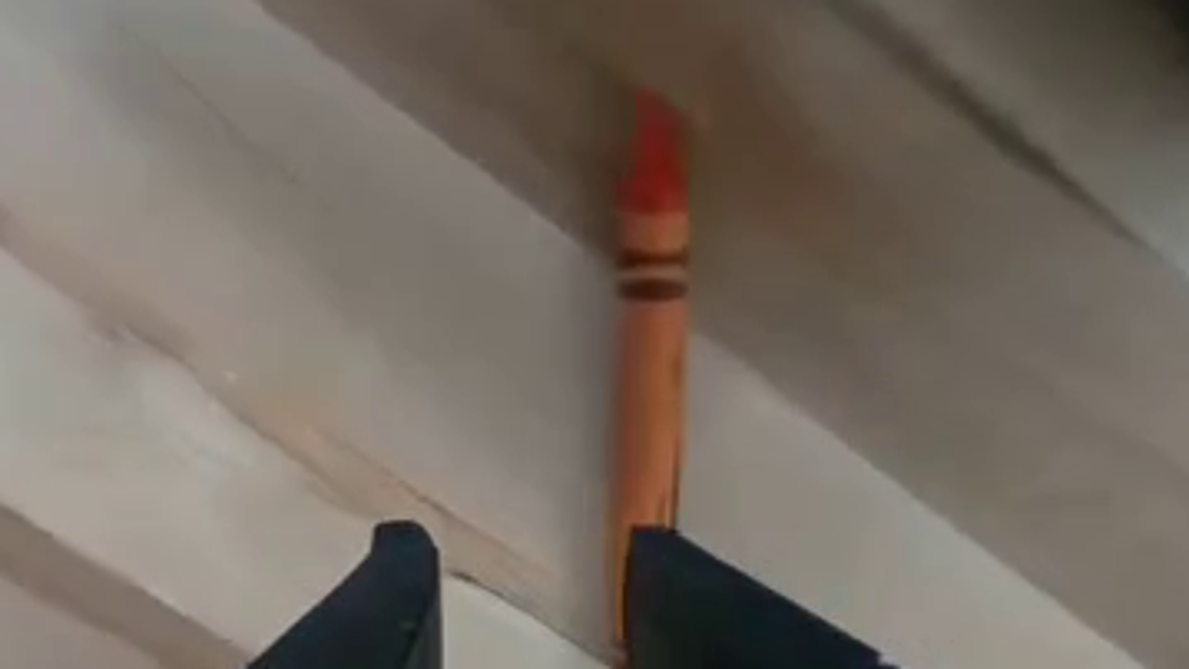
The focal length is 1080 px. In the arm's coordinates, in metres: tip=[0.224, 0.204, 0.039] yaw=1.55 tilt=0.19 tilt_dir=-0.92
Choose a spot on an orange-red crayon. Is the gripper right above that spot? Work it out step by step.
Orange-red crayon: at (657, 190)
Spot straight below the gripper: (569, 369)
Error right in the picture ≈ 0.009 m
Error up in the picture ≈ 0.026 m
Picture right, in the arm's axes = (cos(yaw), sin(yaw)) = (cos(1.55), sin(1.55)) = (0.021, 1.000)
Picture up, in the arm's axes = (-sin(yaw), cos(yaw)) = (-1.000, 0.021)
Move = error right × picture right + error up × picture up = 0.009 × (0.021, 1.000) + 0.026 × (-1.000, 0.021) = (-0.026, 0.010) m
Target = tip + move = (0.224, 0.204) + (-0.026, 0.010) = (0.198, 0.214) m
Distance to move = √((-0.026)² + 0.010²) = 0.028 m
Lined up (within 0.02 m)? 0.028 ≥ 0.02, so no
